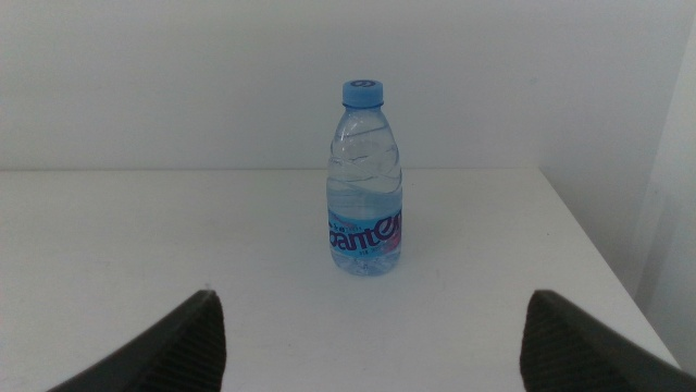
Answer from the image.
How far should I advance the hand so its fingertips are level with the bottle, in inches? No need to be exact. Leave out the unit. 11
